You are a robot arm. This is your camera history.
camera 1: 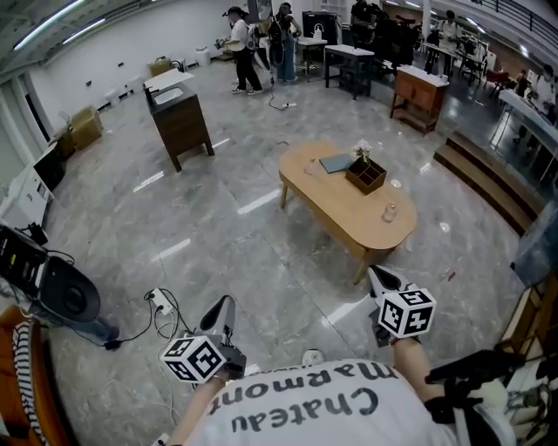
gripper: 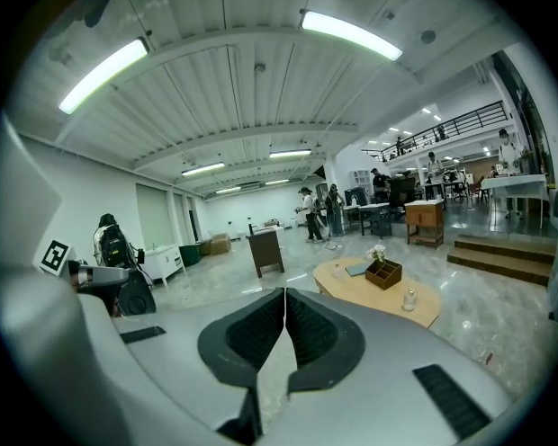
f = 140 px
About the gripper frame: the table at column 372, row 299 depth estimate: 0.6m
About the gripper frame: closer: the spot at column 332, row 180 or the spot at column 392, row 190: the spot at column 392, row 190
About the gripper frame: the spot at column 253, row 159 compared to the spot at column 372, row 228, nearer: the spot at column 372, row 228
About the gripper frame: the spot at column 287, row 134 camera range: 3.0m
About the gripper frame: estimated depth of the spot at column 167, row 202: 4.1m
